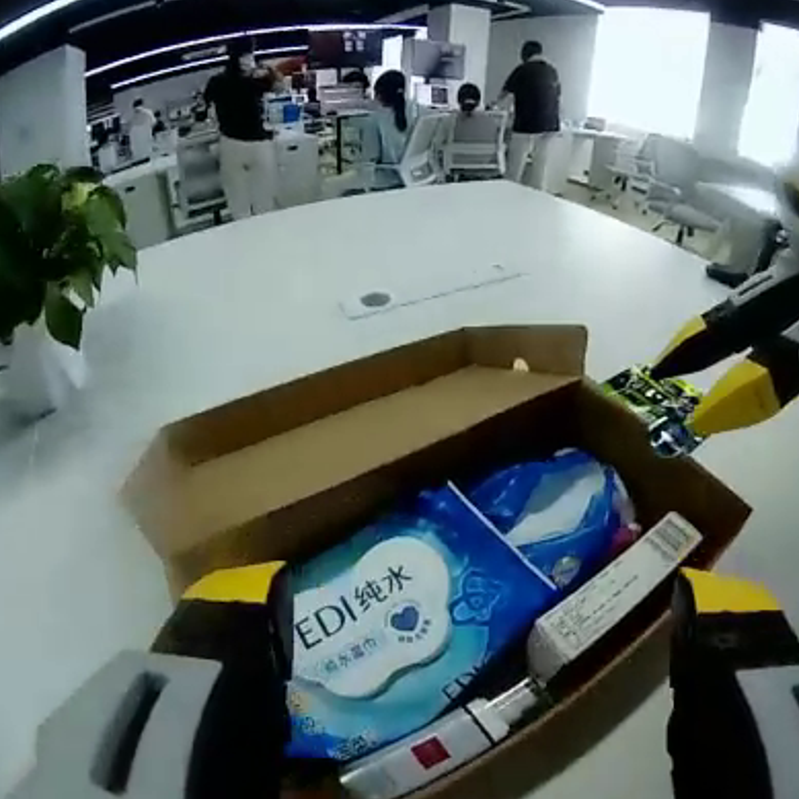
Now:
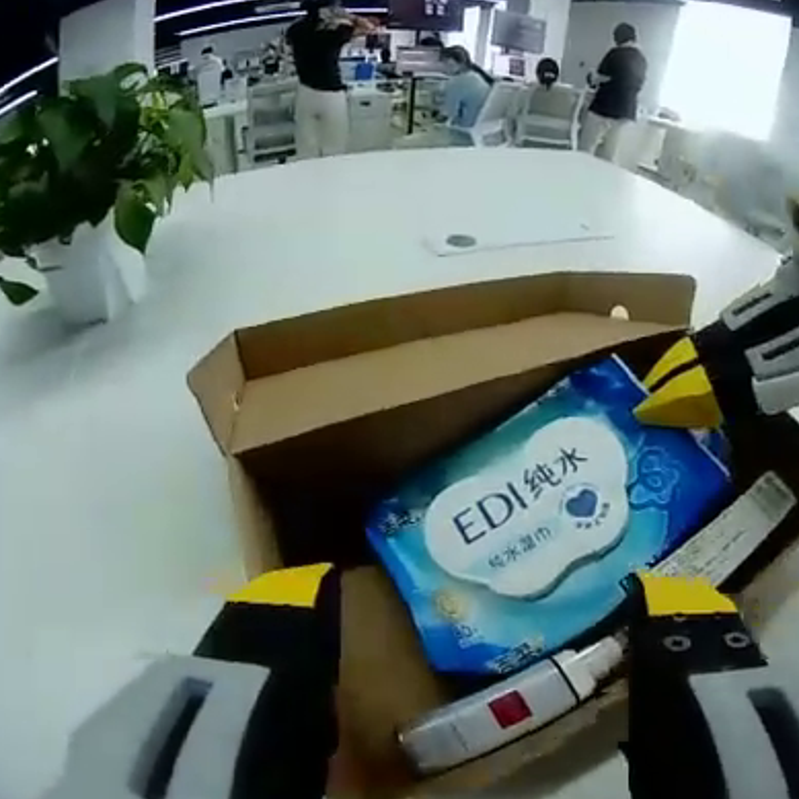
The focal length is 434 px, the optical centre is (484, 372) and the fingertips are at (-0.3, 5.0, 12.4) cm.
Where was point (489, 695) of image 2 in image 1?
[411, 741]
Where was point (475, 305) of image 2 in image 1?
[384, 372]
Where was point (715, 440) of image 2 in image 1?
[611, 490]
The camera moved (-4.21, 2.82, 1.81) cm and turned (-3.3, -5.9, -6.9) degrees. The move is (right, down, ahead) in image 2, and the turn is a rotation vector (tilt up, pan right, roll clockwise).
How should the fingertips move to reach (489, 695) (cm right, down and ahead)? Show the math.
Same point in image 1: (411, 741)
Lens distortion: too large to triangulate
Depth ≈ 15.0 cm
Right of the camera ≈ 0.2 cm
Down from the camera ≈ 13.9 cm
Offset = (right, down, depth) - fingertips = (0.2, 13.9, 15.0) - (-0.3, 5.0, 12.4) = (0.5, 8.9, 2.6) cm
Would closing now pinch that exact spot? no
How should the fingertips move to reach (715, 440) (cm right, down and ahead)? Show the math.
Same point in image 1: (611, 490)
Lens distortion: too large to triangulate
Depth ≈ 23.1 cm
Right of the camera ≈ 13.8 cm
Down from the camera ≈ 4.0 cm
Offset = (right, down, depth) - fingertips = (13.8, 4.0, 23.1) - (-0.3, 5.0, 12.4) = (14.1, -1.0, 10.7) cm
Would closing now pinch that exact spot? no
